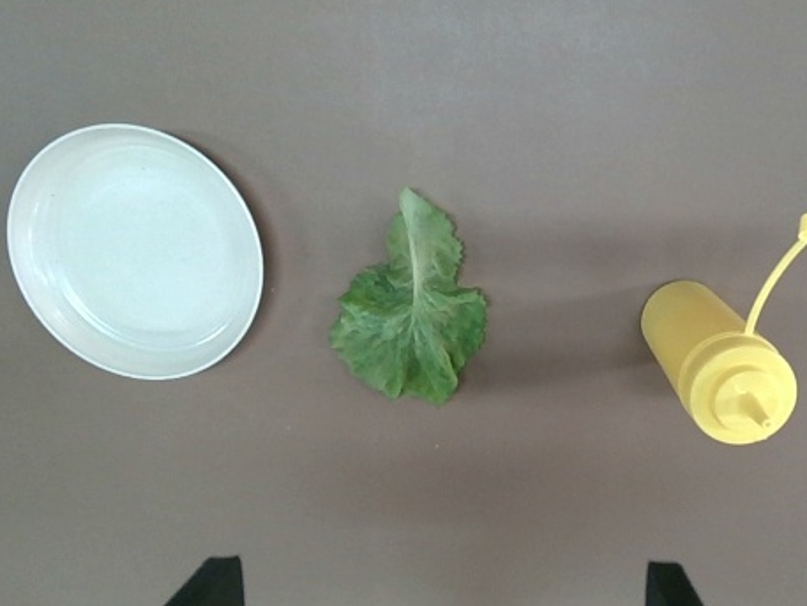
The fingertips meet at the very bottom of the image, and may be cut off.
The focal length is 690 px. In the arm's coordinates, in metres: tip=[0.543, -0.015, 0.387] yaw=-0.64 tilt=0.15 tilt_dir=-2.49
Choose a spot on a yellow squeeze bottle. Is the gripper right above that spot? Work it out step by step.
Yellow squeeze bottle: pixel (730, 378)
Going straight down, the gripper lands at: (499, 275)
Error right in the image ≈ 0.112 m
Error up in the image ≈ -0.003 m
Image right, in the arm's axes = (cos(yaw), sin(yaw)) = (cos(-0.64), sin(-0.64)) = (0.802, -0.597)
Image up, in the arm's axes = (-sin(yaw), cos(yaw)) = (0.597, 0.802)
Move = error right × image right + error up × image up = 0.112 × (0.802, -0.597) + (-0.003) × (0.597, 0.802) = (0.088, -0.069) m
New position = tip + move = (0.543, -0.015) + (0.088, -0.069) = (0.631, -0.084) m
Length of the move = √(0.088² + (-0.069)²) = 0.112 m
Lined up (within 0.02 m)? 0.112 ≥ 0.02, so no
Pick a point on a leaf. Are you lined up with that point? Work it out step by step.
Leaf: pixel (408, 327)
Going straight down, the gripper lands at: (499, 275)
Error right in the image ≈ -0.070 m
Error up in the image ≈ -0.038 m
Image right, in the arm's axes = (cos(yaw), sin(yaw)) = (cos(-0.64), sin(-0.64)) = (0.802, -0.597)
Image up, in the arm's axes = (-sin(yaw), cos(yaw)) = (0.597, 0.802)
Move = error right × image right + error up × image up = -0.070 × (0.802, -0.597) + (-0.038) × (0.597, 0.802) = (-0.079, 0.011) m
New position = tip + move = (0.543, -0.015) + (-0.079, 0.011) = (0.464, -0.004) m
Length of the move = √((-0.079)² + 0.011²) = 0.080 m
Lined up (within 0.02 m)? 0.080 ≥ 0.02, so no
